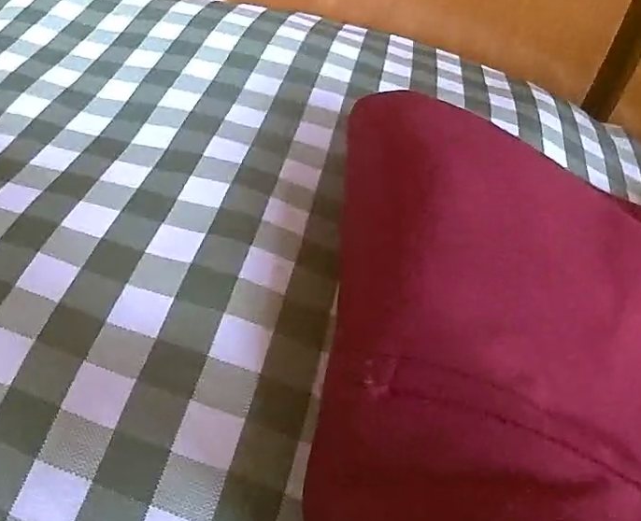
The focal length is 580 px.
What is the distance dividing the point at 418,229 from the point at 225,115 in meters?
0.117

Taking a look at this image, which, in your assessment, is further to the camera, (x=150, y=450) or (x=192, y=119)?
(x=192, y=119)

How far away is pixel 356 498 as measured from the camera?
0.105 metres

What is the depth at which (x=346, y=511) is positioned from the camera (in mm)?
103

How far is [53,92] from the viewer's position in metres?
0.225

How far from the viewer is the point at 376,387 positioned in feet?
0.392

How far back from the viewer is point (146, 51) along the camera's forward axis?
0.864 feet

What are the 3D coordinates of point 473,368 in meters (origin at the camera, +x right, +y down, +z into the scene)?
(0.033, 0.021, 0.120)

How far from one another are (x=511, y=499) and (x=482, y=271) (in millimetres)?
59

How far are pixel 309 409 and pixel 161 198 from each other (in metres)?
0.089

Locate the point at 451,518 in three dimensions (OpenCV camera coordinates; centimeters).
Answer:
(2.6, 4.6, 9.8)

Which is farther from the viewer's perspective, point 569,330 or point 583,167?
point 583,167

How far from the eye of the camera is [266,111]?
0.799 ft

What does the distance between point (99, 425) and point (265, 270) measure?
7.2cm

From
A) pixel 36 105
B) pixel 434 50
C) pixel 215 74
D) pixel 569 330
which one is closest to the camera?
pixel 569 330

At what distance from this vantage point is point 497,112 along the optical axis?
30.1 cm

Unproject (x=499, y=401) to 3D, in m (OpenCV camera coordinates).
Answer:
(0.039, 0.028, 0.116)

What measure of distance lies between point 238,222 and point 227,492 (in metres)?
0.094

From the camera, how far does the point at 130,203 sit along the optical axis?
0.604ft

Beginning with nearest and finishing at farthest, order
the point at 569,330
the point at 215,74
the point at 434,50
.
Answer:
the point at 569,330 < the point at 215,74 < the point at 434,50

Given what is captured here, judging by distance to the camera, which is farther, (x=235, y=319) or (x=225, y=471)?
(x=235, y=319)

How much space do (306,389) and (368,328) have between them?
0.097ft

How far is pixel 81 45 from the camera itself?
258 mm
